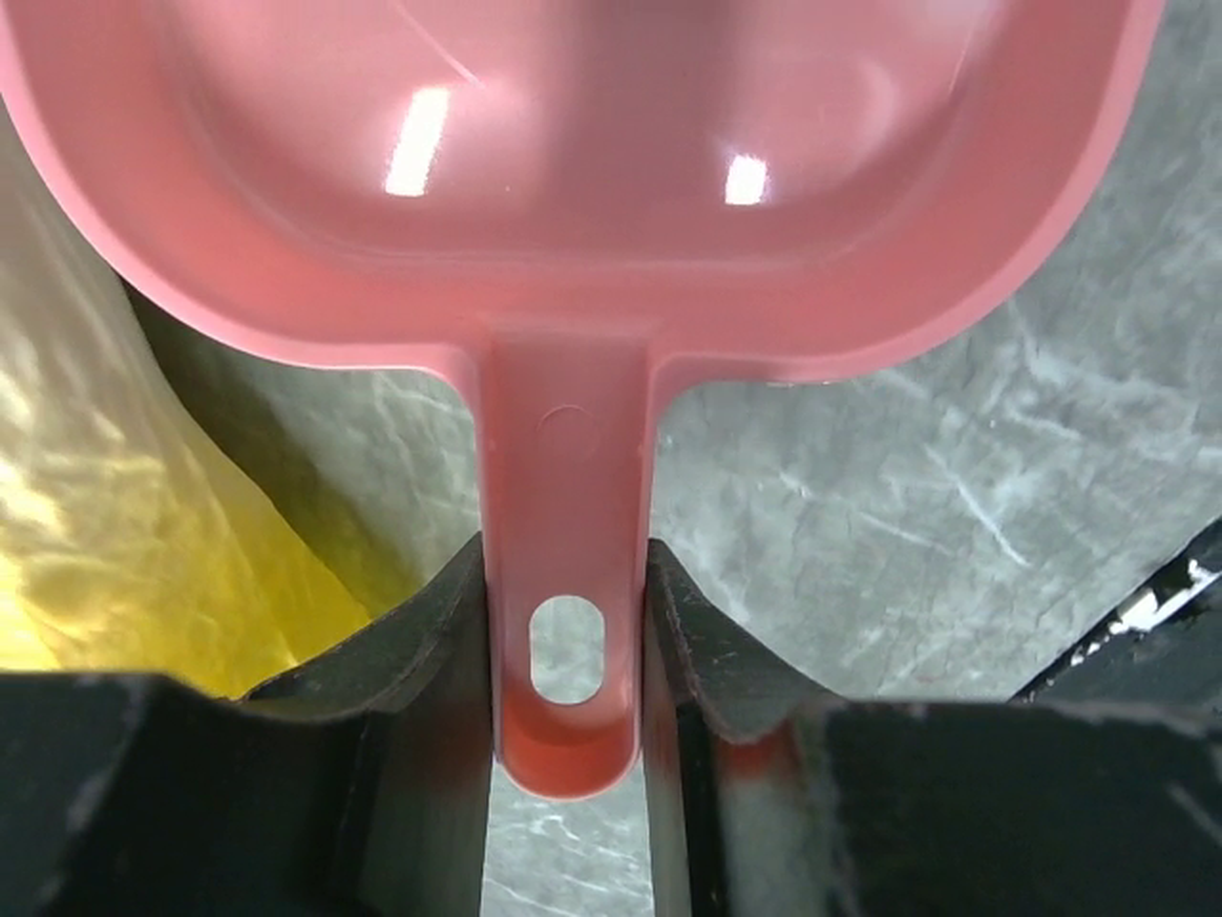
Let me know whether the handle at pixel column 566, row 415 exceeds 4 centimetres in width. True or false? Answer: False.
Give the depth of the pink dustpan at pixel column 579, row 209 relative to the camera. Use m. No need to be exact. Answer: 0.13 metres, roughly.
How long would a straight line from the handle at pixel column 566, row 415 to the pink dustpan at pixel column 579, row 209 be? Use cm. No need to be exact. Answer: About 4 centimetres apart.
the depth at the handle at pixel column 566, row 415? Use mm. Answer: It's about 110 millimetres away.
